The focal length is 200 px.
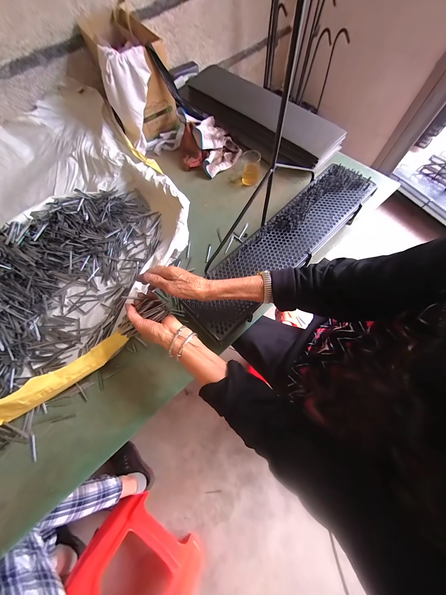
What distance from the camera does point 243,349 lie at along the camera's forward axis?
1.811ft

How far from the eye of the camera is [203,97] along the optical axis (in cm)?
78.8

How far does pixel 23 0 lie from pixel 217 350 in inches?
46.92

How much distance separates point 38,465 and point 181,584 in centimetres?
70.1

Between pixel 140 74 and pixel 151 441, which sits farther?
pixel 151 441

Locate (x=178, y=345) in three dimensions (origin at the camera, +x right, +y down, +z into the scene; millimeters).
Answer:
(-81, 87, 366)

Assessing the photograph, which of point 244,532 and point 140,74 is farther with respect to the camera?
point 244,532

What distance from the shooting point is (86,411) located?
18.23 inches

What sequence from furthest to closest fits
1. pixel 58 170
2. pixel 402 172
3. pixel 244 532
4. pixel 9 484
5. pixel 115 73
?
1. pixel 402 172
2. pixel 244 532
3. pixel 58 170
4. pixel 115 73
5. pixel 9 484

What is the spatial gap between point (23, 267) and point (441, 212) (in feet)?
6.15

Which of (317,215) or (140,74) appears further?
(140,74)

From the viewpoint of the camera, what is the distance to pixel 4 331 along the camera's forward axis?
519 millimetres

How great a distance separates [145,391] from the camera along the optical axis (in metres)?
0.47

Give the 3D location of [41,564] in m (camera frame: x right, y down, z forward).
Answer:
(-0.439, 0.645, 0.486)

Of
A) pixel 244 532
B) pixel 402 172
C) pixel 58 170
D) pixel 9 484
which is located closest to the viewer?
pixel 9 484

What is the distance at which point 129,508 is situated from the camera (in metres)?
0.80

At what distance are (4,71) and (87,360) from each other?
96.9cm

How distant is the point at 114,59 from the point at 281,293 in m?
0.81

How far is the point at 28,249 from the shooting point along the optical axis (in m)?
0.57

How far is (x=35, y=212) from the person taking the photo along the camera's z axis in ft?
2.03

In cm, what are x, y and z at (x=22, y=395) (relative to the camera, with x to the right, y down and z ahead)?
(-42.5, 20.7, 42.7)

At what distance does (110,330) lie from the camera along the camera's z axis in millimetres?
517

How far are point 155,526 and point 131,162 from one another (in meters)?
1.30
